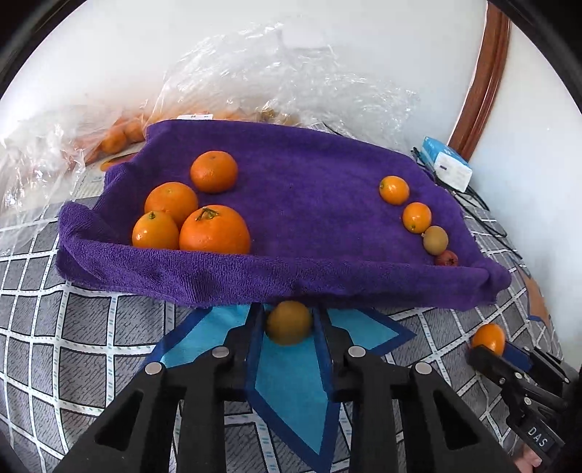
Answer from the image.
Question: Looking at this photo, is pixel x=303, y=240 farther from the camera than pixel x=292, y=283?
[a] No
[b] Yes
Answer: b

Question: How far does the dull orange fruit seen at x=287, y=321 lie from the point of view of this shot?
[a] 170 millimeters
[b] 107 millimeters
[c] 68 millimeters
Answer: b

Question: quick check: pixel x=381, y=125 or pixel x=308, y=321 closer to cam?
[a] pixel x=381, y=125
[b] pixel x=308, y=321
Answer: b

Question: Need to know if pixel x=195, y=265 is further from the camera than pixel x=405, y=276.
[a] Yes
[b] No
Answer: b

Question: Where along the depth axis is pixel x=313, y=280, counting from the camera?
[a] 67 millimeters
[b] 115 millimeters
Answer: b

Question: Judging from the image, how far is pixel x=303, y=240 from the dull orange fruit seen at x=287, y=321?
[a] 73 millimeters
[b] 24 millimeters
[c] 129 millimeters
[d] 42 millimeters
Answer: a

